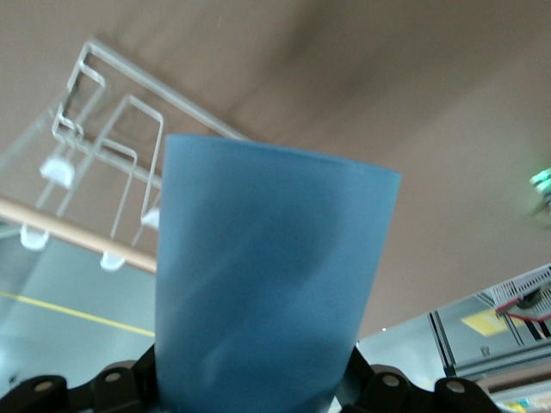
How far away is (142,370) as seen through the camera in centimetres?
12.2

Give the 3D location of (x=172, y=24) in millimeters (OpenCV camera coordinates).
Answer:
(-99, -175, 311)

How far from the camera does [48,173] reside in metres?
0.244

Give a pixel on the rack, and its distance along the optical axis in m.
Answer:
(112, 138), 0.399 m

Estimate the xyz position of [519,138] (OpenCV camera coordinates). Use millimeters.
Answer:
(298, -89, 408)

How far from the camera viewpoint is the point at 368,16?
30.8cm

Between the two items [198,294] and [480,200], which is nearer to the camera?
[198,294]

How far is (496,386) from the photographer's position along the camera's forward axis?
1.161 m

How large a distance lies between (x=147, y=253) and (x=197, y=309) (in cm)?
18.1

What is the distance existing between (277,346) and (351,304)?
0.122 ft

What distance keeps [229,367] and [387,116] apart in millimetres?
334

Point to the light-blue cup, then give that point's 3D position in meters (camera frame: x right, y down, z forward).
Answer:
(267, 275), at (-0.004, 0.026, 0.133)

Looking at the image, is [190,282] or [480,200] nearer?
[190,282]

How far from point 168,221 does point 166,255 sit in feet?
0.050

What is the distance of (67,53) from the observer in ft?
1.080

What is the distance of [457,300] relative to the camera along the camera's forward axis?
2.360 feet

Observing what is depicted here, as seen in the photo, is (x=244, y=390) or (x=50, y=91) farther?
(x=50, y=91)

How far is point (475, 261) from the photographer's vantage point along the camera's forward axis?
0.607 m

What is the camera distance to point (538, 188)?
1.549 ft
